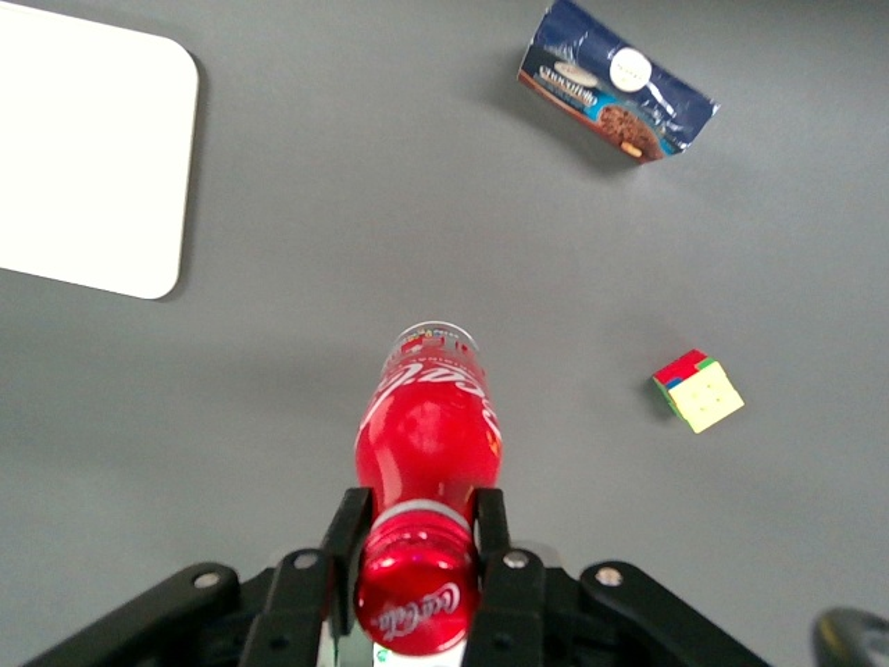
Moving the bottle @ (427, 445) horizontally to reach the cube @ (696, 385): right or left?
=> right
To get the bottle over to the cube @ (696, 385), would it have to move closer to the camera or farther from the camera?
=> farther
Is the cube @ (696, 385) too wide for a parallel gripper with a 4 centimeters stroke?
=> Yes
